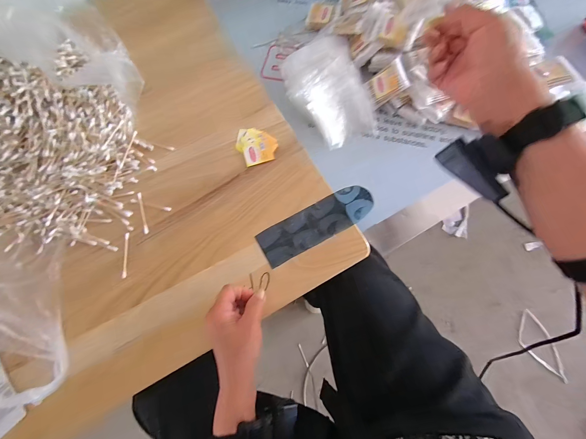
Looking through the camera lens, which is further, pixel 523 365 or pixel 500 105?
pixel 523 365

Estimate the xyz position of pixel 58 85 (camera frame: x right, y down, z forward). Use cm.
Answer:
(-40.1, -23.0, 43.1)

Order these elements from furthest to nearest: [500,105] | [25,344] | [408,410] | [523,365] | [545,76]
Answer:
1. [523,365]
2. [545,76]
3. [25,344]
4. [408,410]
5. [500,105]

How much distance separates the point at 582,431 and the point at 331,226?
1020 millimetres

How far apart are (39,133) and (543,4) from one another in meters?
1.071

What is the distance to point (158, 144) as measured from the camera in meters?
0.445

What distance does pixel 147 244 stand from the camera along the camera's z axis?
399mm

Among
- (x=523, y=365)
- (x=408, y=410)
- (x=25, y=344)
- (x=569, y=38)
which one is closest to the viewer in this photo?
(x=408, y=410)

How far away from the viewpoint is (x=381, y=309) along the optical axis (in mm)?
361

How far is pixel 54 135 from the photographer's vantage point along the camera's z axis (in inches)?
16.69

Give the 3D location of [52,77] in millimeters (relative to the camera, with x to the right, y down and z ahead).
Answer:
(-406, -239, 426)

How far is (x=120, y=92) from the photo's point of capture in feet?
1.504

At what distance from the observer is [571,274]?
218 mm

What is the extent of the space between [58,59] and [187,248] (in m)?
0.403

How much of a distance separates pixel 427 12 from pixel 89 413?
1.076 meters

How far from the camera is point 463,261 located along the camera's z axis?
89.5 cm

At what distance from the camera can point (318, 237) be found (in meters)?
0.391

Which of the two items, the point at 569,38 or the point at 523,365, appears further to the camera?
the point at 523,365

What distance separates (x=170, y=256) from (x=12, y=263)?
0.240 meters

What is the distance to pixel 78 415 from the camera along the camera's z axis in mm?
635

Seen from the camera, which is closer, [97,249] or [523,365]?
[97,249]

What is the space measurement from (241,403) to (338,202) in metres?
0.290

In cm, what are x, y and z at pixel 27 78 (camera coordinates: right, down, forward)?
(-43.6, -23.1, 41.5)
